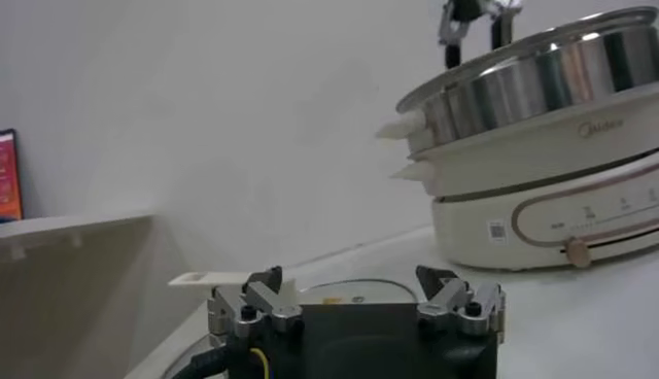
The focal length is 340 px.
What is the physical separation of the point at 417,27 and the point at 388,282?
56.1 cm

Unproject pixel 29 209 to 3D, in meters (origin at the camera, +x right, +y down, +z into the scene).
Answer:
(-0.639, 0.031, 0.715)

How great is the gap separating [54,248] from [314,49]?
0.695m

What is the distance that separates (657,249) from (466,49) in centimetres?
56.5

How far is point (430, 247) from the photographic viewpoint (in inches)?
21.86

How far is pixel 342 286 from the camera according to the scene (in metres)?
0.486

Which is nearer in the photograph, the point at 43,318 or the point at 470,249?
the point at 470,249

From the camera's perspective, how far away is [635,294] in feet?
0.832

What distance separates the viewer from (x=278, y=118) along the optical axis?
72.3 centimetres

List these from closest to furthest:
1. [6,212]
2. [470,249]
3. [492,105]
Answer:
1. [492,105]
2. [470,249]
3. [6,212]

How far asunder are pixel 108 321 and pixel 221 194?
14.47 inches

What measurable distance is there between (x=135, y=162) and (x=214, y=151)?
170 mm

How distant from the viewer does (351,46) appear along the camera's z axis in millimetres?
722

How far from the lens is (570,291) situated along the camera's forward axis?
284 millimetres

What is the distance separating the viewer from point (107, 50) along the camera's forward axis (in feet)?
2.321

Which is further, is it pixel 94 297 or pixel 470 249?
pixel 94 297

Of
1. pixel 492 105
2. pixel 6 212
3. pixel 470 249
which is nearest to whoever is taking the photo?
pixel 492 105

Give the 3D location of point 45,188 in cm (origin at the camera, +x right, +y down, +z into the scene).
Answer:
(-60.3, -1.3, 71.4)

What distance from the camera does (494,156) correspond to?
1.092ft

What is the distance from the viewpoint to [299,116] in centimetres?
72.4

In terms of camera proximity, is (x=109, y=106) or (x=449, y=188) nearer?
(x=449, y=188)

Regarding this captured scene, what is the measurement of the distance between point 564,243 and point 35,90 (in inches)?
37.82

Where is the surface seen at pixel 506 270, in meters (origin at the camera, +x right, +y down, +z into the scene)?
(0.190, 0.081, 0.364)
